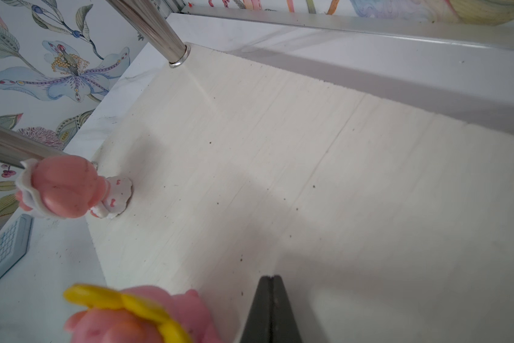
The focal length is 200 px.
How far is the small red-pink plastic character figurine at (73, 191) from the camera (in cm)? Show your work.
Real size ≈ 4.1 cm
Opposite edges: (73, 155), (73, 218)
Size in the image = 218 − 155 = 63 px
Distance from the camera = focal length × real size ÷ size in the image = 200 × 4.1 ÷ 63 = 13.0 cm
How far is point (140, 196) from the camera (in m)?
0.167
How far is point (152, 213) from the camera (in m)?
0.154
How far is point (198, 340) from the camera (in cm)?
9.7
